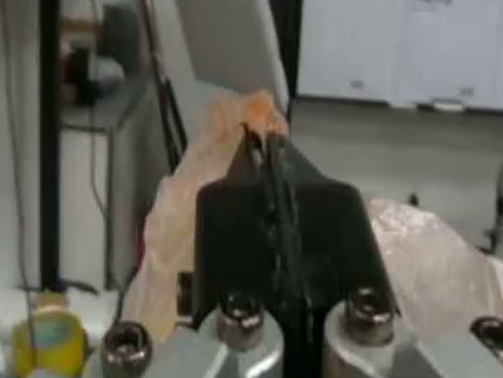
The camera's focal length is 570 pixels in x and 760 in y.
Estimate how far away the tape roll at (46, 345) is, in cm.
99.5
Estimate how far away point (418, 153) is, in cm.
273.4
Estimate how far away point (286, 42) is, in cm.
173.8
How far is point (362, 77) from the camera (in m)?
2.51
